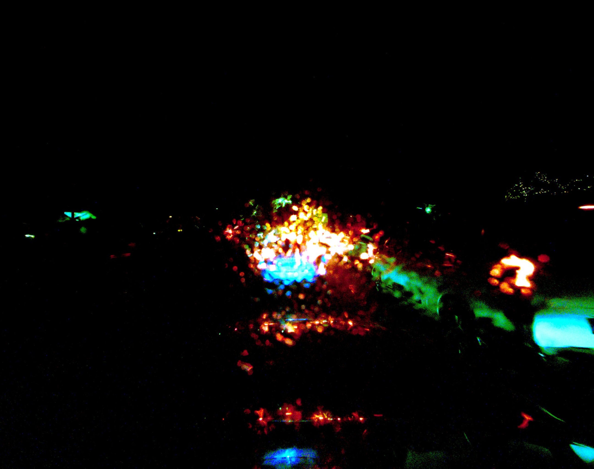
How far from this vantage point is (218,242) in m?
25.6

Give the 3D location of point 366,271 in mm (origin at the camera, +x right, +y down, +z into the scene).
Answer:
(2746, 1606, 9382)

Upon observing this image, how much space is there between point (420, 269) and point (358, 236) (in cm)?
642

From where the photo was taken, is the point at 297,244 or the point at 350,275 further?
the point at 350,275

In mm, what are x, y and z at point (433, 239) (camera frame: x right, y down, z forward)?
(1956, 88, 3275)

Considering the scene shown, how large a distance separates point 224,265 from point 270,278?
6.82 meters

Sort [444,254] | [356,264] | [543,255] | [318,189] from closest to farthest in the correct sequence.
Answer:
[543,255]
[444,254]
[356,264]
[318,189]

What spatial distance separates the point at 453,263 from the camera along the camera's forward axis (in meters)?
2.79

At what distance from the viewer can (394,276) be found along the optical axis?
14.6 feet

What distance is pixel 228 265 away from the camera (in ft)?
36.0

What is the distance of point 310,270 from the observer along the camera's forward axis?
18.7 ft

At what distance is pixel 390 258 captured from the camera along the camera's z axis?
4717 millimetres

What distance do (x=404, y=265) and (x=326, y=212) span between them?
46433 millimetres

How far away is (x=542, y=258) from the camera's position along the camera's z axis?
6.61 ft

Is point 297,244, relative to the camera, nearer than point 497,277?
No

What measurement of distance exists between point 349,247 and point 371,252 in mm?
936

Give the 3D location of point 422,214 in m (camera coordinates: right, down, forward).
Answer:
(2.05, -0.31, 3.74)

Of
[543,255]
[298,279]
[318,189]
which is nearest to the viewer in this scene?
[543,255]

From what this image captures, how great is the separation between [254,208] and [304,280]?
35.1 feet

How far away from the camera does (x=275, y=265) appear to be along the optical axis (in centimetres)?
567

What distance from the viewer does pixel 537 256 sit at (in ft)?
6.60

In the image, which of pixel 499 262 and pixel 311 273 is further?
pixel 311 273

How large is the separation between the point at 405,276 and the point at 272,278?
10.4 feet
